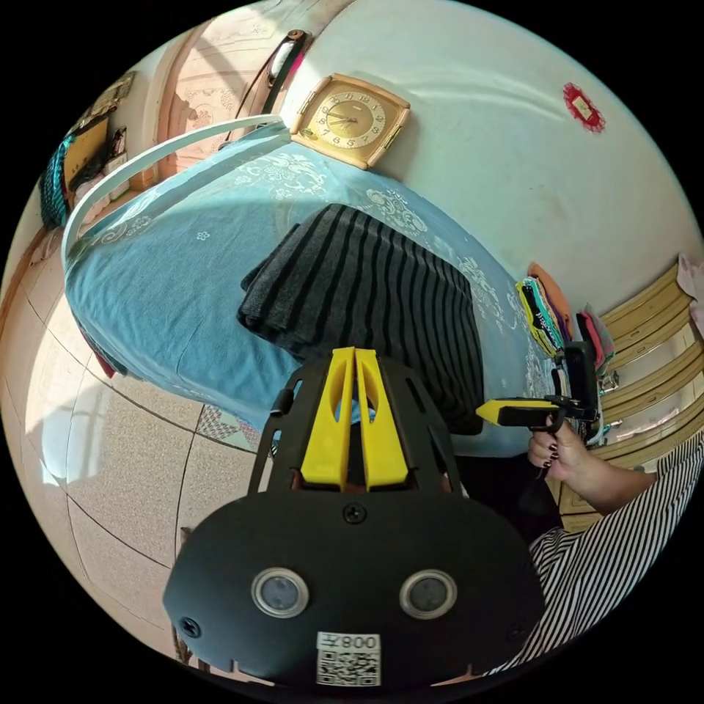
Operator: What's the distance from my viewpoint to the point at (405, 250)? (in centimeters)
Robot: I'd say 40.4 centimeters.
Operator: How far are the point at (380, 196) and the point at (228, 341) from each other? (in centimeters)
Robot: Around 79.5 centimeters.
Operator: Given the point at (496, 247) and the point at (482, 270), return the one closer to the camera.
Robot: Should be the point at (482, 270).
Operator: Next: depth of the point at (380, 196) minus depth of the point at (198, 275). (in centimeters)
Robot: Just about 39.4 centimeters.
Operator: At what distance from the camera does the point at (228, 341) appear? (in centimeters)
Robot: Its depth is about 27.1 centimeters.
Operator: Using depth, how far is the point at (482, 270) from the point at (198, 275)? (in centimeters)
Robot: roughly 112.1 centimeters
Operator: I want to know how far the point at (409, 250) is from the camera. (in centimeters)
Robot: The camera is 41.2 centimeters from the point at (409, 250).
